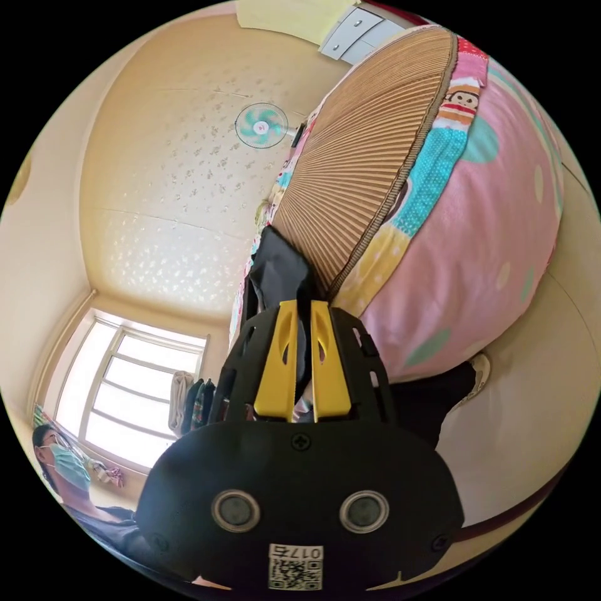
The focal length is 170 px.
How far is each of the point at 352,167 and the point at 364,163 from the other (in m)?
0.035

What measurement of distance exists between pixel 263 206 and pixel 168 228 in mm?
1153

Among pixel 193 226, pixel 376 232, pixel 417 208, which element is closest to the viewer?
pixel 417 208

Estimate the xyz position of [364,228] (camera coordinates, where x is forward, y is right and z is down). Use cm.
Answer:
(18.5, 7.6, -9.2)

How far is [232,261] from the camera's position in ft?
6.259

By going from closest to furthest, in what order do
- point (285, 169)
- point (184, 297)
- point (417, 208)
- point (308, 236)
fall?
1. point (417, 208)
2. point (308, 236)
3. point (285, 169)
4. point (184, 297)

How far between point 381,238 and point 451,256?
71 millimetres

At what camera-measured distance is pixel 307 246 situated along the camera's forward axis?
13.40 inches

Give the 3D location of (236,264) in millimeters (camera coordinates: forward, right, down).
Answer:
(1943, -731, -508)

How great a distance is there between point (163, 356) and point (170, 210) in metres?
1.880

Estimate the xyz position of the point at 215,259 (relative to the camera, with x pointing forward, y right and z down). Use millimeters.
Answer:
(1855, -969, -560)

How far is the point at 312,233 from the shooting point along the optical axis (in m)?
0.332

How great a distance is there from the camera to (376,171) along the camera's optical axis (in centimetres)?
17.4

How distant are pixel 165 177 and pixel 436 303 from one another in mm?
2147

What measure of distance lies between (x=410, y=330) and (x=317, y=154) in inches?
22.35

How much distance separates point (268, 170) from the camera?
1342mm

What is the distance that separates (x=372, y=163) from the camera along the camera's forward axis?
182mm

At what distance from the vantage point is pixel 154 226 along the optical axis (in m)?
1.426

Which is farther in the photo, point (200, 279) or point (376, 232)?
point (200, 279)

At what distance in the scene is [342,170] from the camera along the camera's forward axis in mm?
262

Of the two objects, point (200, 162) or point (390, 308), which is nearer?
point (390, 308)

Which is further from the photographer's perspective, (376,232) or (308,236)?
(308,236)

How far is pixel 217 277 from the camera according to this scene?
6.599ft
